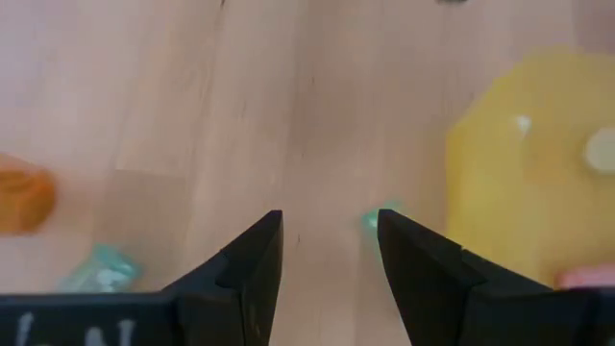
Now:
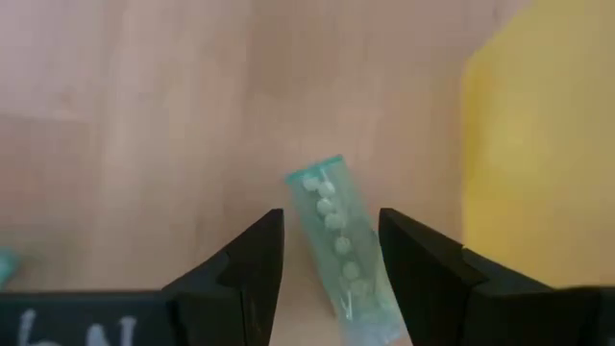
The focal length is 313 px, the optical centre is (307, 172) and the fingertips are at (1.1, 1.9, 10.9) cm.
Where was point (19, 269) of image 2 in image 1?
[140, 273]
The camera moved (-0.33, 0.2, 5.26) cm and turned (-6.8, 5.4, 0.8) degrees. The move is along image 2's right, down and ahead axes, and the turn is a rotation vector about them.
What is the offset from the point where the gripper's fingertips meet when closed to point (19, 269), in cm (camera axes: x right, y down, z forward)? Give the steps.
Match in image 1: (140, 273)
Lens distortion: small
With the camera's turn undone = (140, 273) rotated by (6.8, -5.4, -0.8) degrees = (107, 240)
Disparity in x = 107 - 19 = 88 px
Pixels from centre = 107 - 307 = -200 px
Depth = (focal length × move right - pixels from centre × move ahead) / disparity = (313 × (-0.33) - (-200) × 5.26) / 88 = (-103.29 - (-1052)) / 88 = 948.71 / 88 = 10.8 cm
Right of the camera ≈ -10.1 cm
Down from the camera ≈ 3.4 cm
From the fingertips = (right, down, depth) - fingertips = (-10.1, 3.4, 10.8) - (1.1, 1.9, 10.9) = (-11.2, 1.5, -0.1) cm
Between the fingers? no
